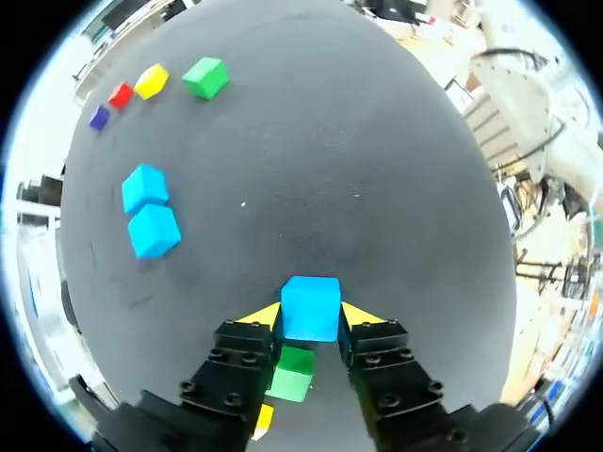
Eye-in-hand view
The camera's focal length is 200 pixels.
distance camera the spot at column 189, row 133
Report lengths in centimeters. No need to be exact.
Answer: The spot at column 189, row 133 sits about 14 cm away.
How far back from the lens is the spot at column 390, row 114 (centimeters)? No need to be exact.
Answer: About 13 cm.
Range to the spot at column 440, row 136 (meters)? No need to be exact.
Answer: It's about 0.13 m away.
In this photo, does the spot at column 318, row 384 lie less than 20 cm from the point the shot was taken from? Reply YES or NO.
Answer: YES
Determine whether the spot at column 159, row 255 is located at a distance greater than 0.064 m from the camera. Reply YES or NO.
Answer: YES
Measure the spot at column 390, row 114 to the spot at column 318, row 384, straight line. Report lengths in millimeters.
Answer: Around 225 mm, point to point.
